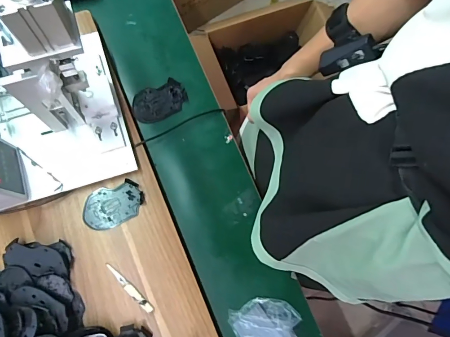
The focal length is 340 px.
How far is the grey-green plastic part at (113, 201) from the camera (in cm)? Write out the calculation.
Opposite edges: (83, 221), (141, 190)
True size across the line of sight: about 12.5 cm
Size in pixels = sqrt((141 - 83)^2 + (221 - 190)^2) = 66 px
Depth = focal length * true size / size in pixels = 340 * 12.5 / 66 = 64.4 cm
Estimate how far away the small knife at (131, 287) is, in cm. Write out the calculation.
Opposite edges: (106, 263), (151, 312)
True size across the line of sight: about 12.0 cm
Size in pixels = sqrt((151 - 106)^2 + (312 - 263)^2) = 67 px
Depth = focal length * true size / size in pixels = 340 * 12.0 / 67 = 60.9 cm
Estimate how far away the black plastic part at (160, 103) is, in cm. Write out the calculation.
Opposite edges: (133, 113), (185, 90)
True size across the line of sight: about 12.1 cm
Size in pixels = sqrt((185 - 133)^2 + (113 - 90)^2) = 57 px
Depth = focal length * true size / size in pixels = 340 * 12.1 / 57 = 72.2 cm
